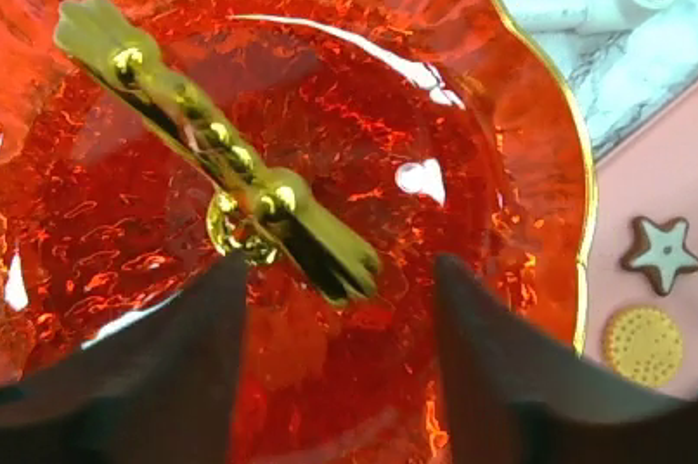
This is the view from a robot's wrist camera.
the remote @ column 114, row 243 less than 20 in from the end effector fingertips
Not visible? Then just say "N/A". N/A
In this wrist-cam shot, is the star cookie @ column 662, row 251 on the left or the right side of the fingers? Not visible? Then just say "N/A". right
